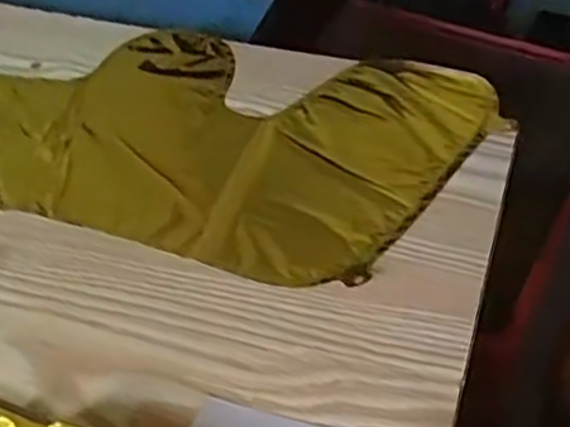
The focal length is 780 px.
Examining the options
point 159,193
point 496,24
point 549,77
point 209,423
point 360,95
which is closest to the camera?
point 209,423

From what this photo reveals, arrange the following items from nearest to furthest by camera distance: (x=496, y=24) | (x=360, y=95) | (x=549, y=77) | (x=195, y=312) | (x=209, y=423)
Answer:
(x=209, y=423) < (x=195, y=312) < (x=360, y=95) < (x=549, y=77) < (x=496, y=24)

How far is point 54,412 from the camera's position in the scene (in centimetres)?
37.1

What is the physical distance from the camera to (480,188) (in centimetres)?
44.8

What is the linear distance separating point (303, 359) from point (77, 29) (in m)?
0.330

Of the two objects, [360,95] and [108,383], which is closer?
[108,383]

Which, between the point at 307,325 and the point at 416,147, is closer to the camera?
the point at 307,325

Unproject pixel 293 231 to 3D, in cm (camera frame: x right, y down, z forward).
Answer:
(0.5, 1.0, 43.3)

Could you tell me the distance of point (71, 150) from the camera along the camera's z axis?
497 millimetres

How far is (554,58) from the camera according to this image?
95.8 centimetres

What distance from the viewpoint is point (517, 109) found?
1.052 meters

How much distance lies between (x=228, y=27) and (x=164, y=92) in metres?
0.162

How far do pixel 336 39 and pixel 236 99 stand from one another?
555 millimetres

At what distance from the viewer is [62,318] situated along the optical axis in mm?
405

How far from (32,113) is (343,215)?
22.4 cm

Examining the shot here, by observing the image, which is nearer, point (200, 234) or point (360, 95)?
point (200, 234)

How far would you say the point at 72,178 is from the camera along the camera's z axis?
0.481 meters

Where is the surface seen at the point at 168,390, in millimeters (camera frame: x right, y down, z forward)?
(-54, 83, 371)

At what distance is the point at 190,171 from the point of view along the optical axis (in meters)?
0.468

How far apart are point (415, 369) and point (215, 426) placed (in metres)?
0.097

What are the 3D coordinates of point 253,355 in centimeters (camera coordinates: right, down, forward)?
(-1.5, 6.9, 38.3)

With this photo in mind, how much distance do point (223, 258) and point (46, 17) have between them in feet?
0.898

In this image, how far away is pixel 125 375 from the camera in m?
0.380
